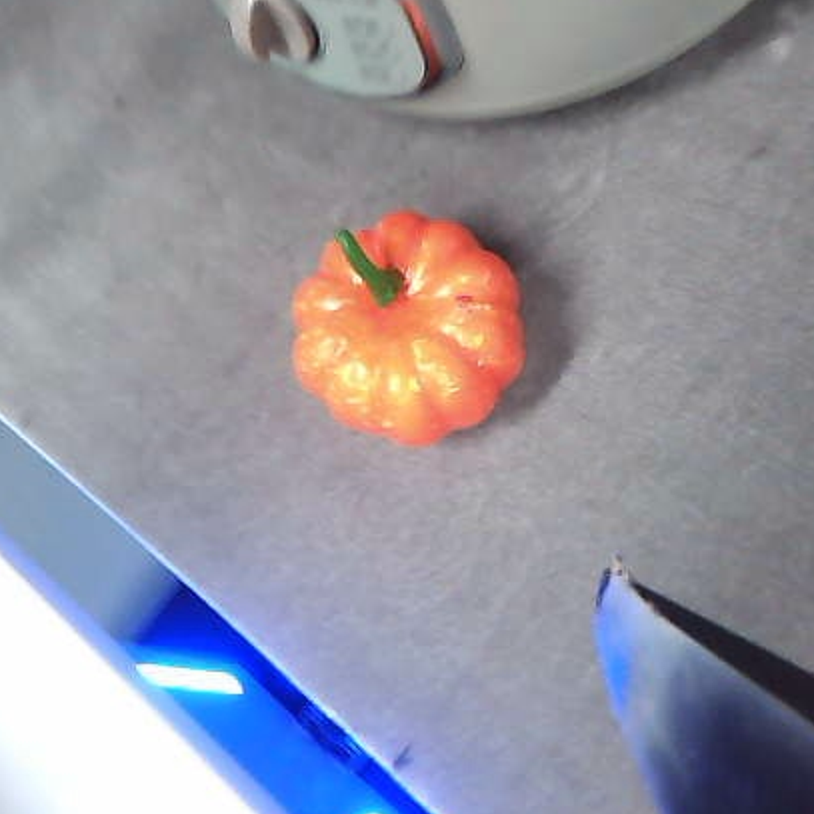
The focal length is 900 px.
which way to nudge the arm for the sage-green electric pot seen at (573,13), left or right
Pretty sure it's right.

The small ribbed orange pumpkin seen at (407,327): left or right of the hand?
Easy: right.

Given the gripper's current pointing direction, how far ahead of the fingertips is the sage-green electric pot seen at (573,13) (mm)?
The sage-green electric pot seen at (573,13) is 186 millimeters ahead.

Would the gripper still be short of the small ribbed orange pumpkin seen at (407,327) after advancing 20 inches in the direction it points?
No

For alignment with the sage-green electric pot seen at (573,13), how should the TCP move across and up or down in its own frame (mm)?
In the gripper's own frame, pointing the fingers straight at the sage-green electric pot seen at (573,13) calls for a shift of 88 millimeters right and 88 millimeters up.

